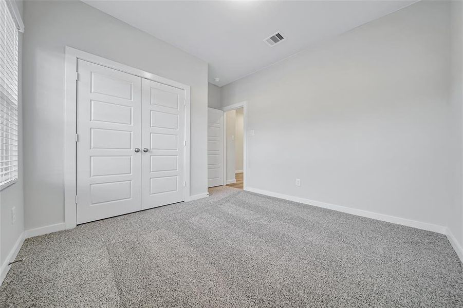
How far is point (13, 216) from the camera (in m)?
1.422
